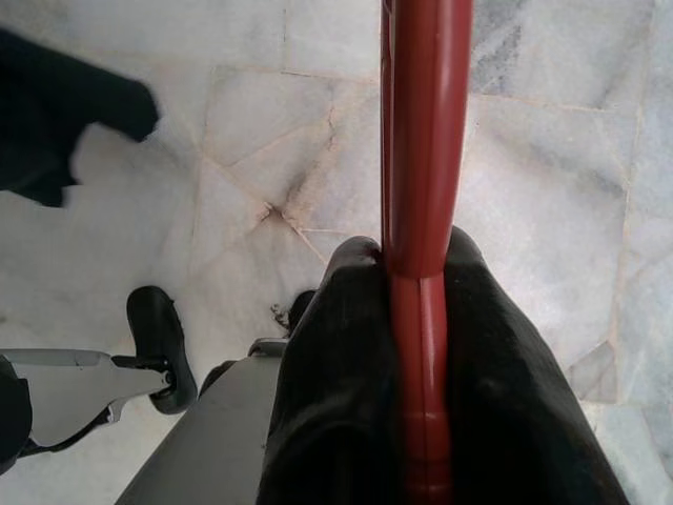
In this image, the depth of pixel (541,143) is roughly 25.8 inches.
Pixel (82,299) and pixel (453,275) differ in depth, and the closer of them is pixel (453,275).
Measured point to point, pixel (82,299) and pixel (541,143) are 29.1 inches apart.
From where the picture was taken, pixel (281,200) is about 25.3 inches away.
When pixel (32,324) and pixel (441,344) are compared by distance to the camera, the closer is pixel (441,344).
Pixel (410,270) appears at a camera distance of 2.5 inches.
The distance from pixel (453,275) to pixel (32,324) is 29.6 inches.
